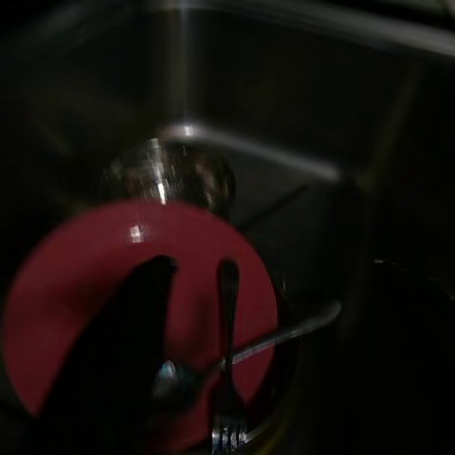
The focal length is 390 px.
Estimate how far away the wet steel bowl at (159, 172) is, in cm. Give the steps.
Physical size ≈ 12.8 cm
Opposite edges: (110, 165), (234, 184)
Size in pixels = sqrt((234 - 110)^2 + (184 - 165)^2) = 125 px
Distance = focal length * physical size / size in pixels = 390 * 12.8 / 125 = 39.9 cm
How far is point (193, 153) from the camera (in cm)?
42.7
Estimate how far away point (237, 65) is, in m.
0.469
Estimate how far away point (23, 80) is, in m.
0.313
